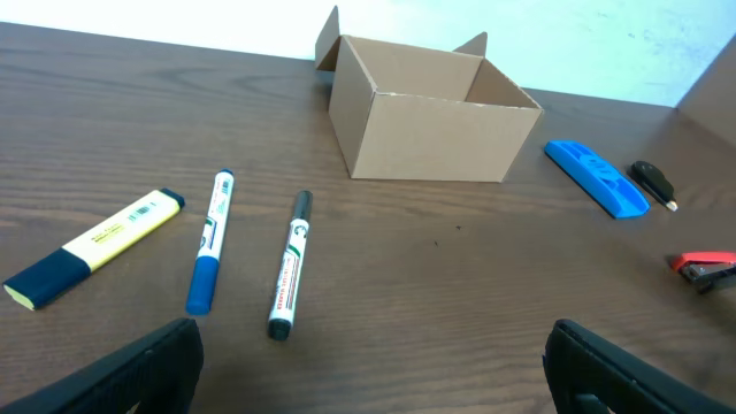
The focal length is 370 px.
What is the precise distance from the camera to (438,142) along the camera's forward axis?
0.38m

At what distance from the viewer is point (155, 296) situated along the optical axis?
245mm

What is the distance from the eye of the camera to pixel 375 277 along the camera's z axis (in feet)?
0.99

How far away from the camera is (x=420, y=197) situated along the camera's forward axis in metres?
0.39

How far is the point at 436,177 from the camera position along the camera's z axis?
0.41 meters

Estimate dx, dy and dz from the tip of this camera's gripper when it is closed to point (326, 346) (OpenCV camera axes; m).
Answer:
(-0.029, 0.059, 0.153)

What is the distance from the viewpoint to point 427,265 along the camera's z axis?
1.062ft

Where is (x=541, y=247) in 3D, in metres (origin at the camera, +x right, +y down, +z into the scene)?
(0.173, 0.041, 0.378)

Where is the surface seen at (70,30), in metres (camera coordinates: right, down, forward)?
(-0.388, -0.229, 0.478)

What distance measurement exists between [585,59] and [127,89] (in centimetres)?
78.1

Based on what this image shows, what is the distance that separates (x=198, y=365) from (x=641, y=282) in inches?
16.81

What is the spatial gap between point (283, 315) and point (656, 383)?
210mm

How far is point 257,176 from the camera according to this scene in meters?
0.36

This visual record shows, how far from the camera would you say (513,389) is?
257 millimetres

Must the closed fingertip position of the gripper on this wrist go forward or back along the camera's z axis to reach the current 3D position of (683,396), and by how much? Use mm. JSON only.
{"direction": "back", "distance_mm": 36}

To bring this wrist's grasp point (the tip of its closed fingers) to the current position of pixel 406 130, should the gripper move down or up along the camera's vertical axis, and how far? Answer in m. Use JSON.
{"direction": "up", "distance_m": 0.107}

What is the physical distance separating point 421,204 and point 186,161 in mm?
230

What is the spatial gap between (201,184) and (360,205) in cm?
14.4

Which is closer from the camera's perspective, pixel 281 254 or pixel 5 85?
pixel 281 254

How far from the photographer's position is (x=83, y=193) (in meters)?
0.29

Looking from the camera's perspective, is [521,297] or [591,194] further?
[591,194]

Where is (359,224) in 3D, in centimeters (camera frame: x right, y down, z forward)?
(-1.1, 1.6, 34.1)

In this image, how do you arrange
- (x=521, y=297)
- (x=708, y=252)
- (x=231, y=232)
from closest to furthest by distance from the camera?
(x=231, y=232)
(x=521, y=297)
(x=708, y=252)

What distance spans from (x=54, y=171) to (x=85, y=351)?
172 millimetres

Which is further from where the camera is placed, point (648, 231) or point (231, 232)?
point (648, 231)

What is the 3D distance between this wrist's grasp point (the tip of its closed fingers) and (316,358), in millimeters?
162

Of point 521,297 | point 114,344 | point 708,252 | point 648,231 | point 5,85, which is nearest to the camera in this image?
point 114,344
